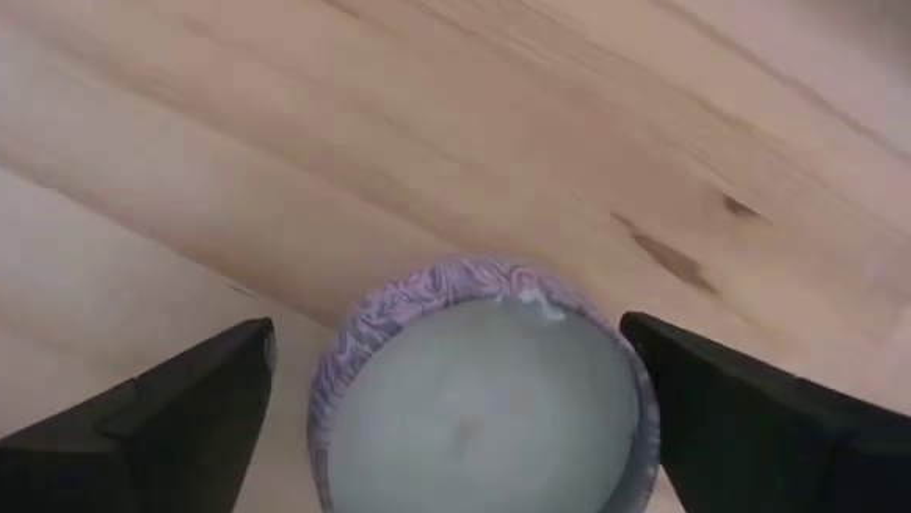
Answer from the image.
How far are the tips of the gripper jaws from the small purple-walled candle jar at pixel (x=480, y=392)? About 1.7cm from the small purple-walled candle jar at pixel (x=480, y=392).
